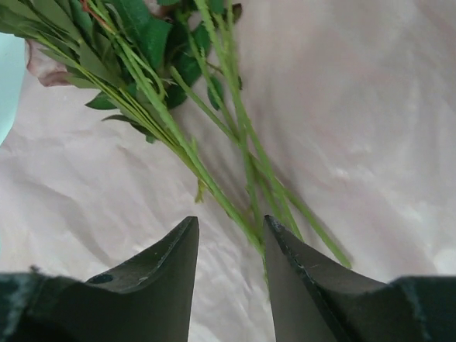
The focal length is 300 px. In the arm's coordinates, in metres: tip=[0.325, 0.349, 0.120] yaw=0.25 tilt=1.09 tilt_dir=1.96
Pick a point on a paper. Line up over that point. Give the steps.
Paper: at (361, 87)
Spot straight below the gripper: (263, 231)
Gap right in the picture: about 0.082 m
Gap up in the picture: about 0.109 m
Picture right, in the arm's axes = (cos(yaw), sin(yaw)) = (cos(0.25), sin(0.25)) = (0.969, 0.247)
Picture up, in the arm's axes = (-sin(yaw), cos(yaw)) = (-0.247, 0.969)
Move = gap right * picture right + gap up * picture up = 0.082 * (0.969, 0.247) + 0.109 * (-0.247, 0.969) = (0.053, 0.126) m
Target = tip + move = (0.325, 0.349) + (0.053, 0.126) = (0.378, 0.475) m
Distance to move = sqrt(0.053^2 + 0.126^2) = 0.137 m
Lined up before the move (within 0.02 m)? 0.137 >= 0.02, so no
